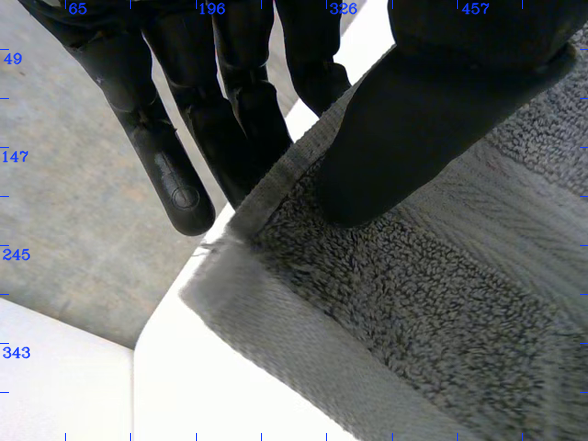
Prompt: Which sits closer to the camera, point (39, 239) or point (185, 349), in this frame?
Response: Point (185, 349).

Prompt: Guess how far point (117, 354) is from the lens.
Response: 62.4 cm.

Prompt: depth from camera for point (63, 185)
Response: 59.0 cm.

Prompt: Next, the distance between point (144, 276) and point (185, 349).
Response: 22.6 cm.

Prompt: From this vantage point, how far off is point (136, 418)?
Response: 49.1 cm.

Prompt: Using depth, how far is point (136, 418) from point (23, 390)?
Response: 14.1 cm.

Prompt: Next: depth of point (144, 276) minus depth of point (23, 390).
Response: 24.0 cm.

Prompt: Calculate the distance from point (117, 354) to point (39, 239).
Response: 23.4 cm.

